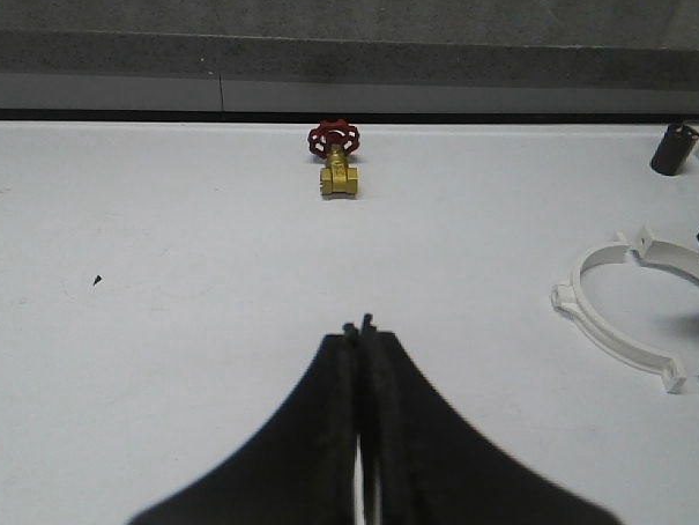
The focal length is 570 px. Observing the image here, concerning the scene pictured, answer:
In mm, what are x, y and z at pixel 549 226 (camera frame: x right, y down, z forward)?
(186, -34, 527)

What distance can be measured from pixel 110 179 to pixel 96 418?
250mm

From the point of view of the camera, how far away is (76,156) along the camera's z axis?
1.810 feet

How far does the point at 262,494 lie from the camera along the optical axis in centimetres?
6.4

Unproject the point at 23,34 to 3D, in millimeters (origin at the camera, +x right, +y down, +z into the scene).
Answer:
(-303, -213, 527)

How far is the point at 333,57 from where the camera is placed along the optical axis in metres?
0.57

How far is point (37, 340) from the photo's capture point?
1.312ft

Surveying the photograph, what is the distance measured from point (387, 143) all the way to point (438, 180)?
7.8cm

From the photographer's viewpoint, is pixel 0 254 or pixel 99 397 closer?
pixel 99 397

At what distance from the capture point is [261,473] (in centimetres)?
6.9

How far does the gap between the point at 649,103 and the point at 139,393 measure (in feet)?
2.04

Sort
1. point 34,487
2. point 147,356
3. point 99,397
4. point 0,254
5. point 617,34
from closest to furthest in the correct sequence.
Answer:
point 34,487, point 99,397, point 147,356, point 0,254, point 617,34

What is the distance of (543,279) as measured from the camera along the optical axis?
1.565 feet

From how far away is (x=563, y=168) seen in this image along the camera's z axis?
23.41 inches

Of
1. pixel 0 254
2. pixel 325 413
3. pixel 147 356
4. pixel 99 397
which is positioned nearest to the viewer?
pixel 325 413

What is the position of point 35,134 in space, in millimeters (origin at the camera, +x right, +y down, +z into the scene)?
(-315, -128, 571)

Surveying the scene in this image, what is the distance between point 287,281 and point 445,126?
297mm

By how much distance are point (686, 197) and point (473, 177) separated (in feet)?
0.71

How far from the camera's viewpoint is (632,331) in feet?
1.45

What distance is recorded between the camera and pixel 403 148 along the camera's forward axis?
23.70 inches

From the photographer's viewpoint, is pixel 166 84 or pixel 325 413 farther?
pixel 166 84

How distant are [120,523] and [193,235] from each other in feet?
0.77

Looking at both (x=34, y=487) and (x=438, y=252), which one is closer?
(x=34, y=487)
